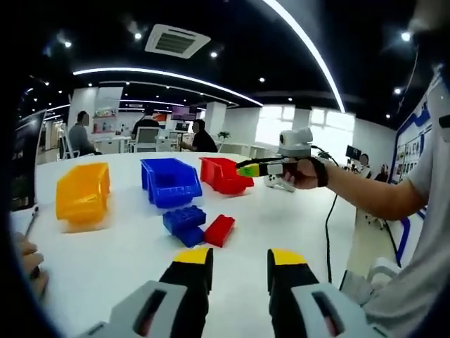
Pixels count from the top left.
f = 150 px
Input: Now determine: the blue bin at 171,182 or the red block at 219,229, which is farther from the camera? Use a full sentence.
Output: When the blue bin at 171,182 and the red block at 219,229 are compared by camera distance, the farther is the blue bin.
